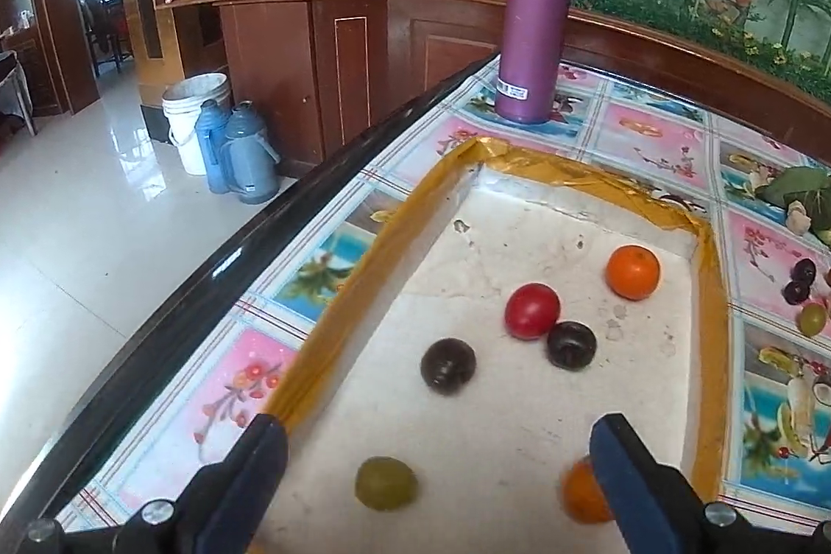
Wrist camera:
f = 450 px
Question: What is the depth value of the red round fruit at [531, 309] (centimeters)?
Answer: About 23.5 centimeters

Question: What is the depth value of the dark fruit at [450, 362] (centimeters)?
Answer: About 21.4 centimeters

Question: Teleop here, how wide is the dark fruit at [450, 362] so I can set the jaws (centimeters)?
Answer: About 2.8 centimeters

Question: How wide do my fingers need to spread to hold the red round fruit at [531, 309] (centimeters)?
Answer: About 3.0 centimeters

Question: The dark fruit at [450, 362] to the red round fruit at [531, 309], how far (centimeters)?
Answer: About 5.4 centimeters

